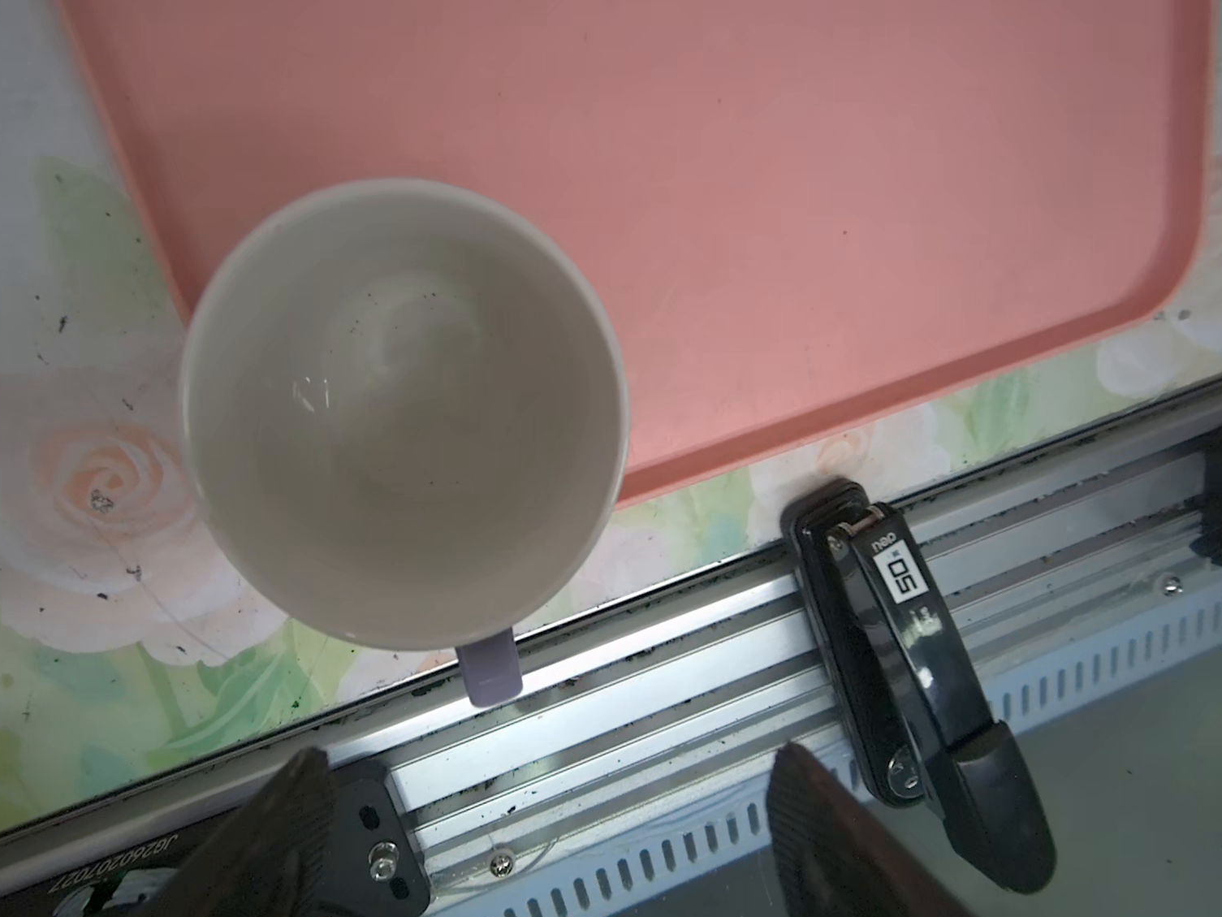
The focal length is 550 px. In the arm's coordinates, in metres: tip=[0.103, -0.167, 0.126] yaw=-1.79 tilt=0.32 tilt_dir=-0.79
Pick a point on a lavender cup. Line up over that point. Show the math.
Lavender cup: pixel (402, 413)
Spot straight below the gripper: (516, 651)
Gap right in the image ≈ -0.031 m
Gap up in the image ≈ 0.050 m
Image right, in the arm's axes = (cos(yaw), sin(yaw)) = (cos(-1.79), sin(-1.79)) = (-0.217, -0.976)
Image up, in the arm's axes = (-sin(yaw), cos(yaw)) = (0.976, -0.217)
Move = gap right × image right + gap up × image up = -0.031 × (-0.217, -0.976) + 0.050 × (0.976, -0.217) = (0.056, 0.019) m
Target = tip + move = (0.103, -0.167) + (0.056, 0.019) = (0.159, -0.148) m
Distance to move = √(0.056² + 0.019²) = 0.059 m
Lined up to begin with (within 0.02 m)? 0.059 ≥ 0.02, so no
